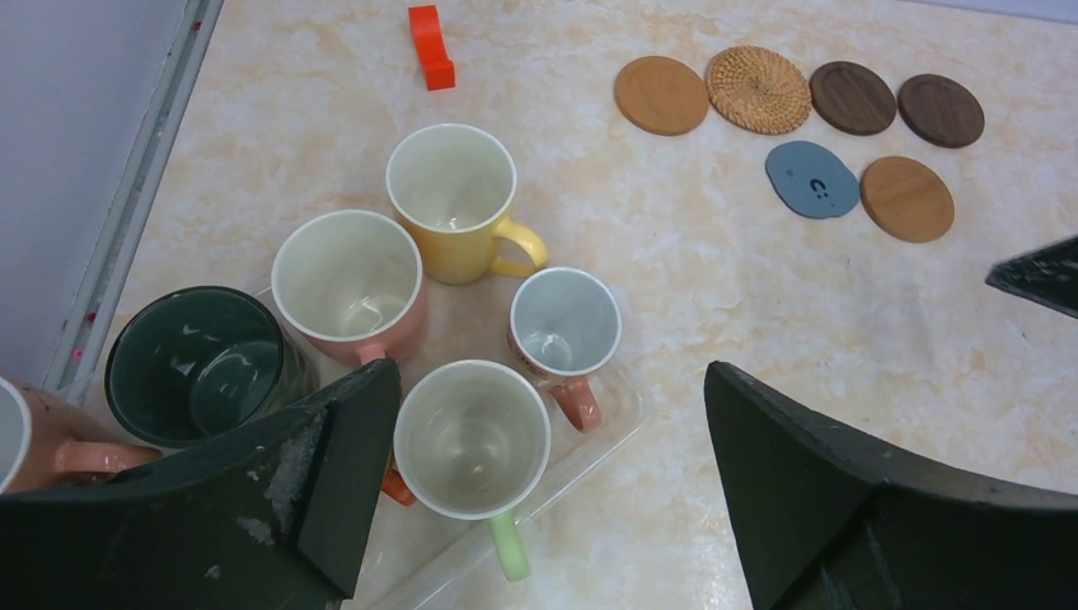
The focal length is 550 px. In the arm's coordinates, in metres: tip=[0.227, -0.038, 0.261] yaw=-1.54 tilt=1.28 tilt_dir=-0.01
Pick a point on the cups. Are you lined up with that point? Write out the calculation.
Cups: pixel (454, 192)
Where the gripper would land if it went straight down: (506, 472)
Error right in the image ~ -0.046 m
Error up in the image ~ 0.198 m
Image right, in the arm's axes = (cos(yaw), sin(yaw)) = (cos(-1.54), sin(-1.54)) = (0.031, -1.000)
Image up, in the arm's axes = (-sin(yaw), cos(yaw)) = (1.000, 0.031)
Move = error right * image right + error up * image up = -0.046 * (0.031, -1.000) + 0.198 * (1.000, 0.031) = (0.197, 0.052) m
New position = tip + move = (0.227, -0.038) + (0.197, 0.052) = (0.424, 0.014) m
Distance to move = sqrt(0.197**2 + 0.052**2) = 0.204 m
Lined up (within 0.02 m)? 0.204 >= 0.02, so no
